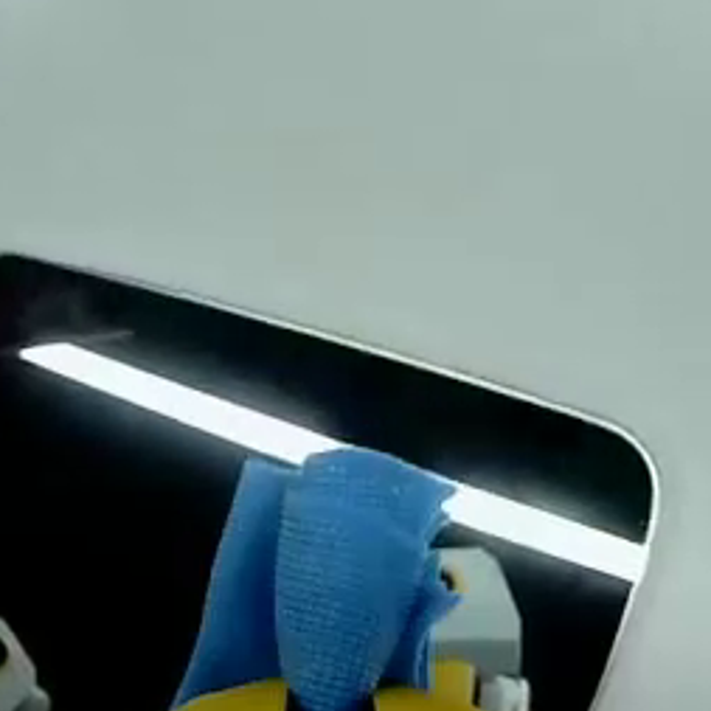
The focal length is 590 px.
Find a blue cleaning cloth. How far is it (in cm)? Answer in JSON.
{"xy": [327, 597], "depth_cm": 10.3}
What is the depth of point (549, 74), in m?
0.174
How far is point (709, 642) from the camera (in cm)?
11.7
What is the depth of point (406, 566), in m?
0.107
